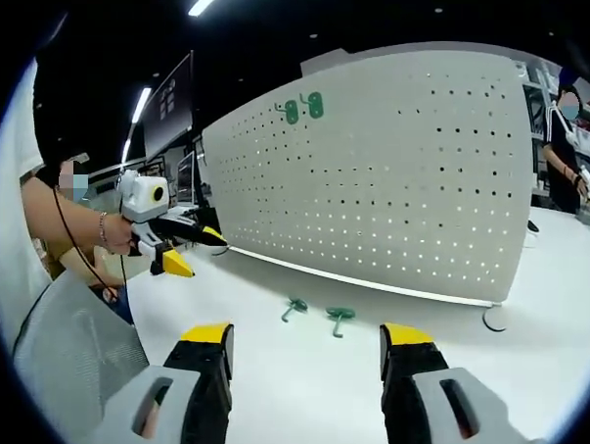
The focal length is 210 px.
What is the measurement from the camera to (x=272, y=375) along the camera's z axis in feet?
0.650

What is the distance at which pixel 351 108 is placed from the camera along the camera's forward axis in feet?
0.862

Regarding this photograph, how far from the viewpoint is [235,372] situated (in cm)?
20.3

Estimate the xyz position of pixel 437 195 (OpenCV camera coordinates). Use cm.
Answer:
(18.9, -3.7, 22.6)

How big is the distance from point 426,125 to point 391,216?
5.51 inches

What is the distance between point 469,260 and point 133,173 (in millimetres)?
519

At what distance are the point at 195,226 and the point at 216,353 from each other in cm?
29.4

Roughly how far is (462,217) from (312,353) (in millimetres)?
268

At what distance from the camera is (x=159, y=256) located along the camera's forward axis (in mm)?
231

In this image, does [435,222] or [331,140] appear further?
[331,140]

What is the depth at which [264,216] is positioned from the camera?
0.461 m

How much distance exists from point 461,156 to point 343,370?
0.300 m

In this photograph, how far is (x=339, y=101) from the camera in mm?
270

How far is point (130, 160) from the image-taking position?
14.080ft

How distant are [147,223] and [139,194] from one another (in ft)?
0.156

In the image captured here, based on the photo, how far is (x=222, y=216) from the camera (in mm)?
587

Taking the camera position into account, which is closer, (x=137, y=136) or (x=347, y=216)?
(x=347, y=216)

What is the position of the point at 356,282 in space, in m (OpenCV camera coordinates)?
(0.113, 0.111, 0.357)

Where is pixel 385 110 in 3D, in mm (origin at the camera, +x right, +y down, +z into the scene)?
(122, -154, 233)

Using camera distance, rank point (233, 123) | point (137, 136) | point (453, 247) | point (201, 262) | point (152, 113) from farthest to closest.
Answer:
point (137, 136) → point (152, 113) → point (201, 262) → point (233, 123) → point (453, 247)

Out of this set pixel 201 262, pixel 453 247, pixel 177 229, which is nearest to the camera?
pixel 453 247

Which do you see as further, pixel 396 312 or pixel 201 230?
pixel 201 230

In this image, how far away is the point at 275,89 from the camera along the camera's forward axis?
1.086 feet
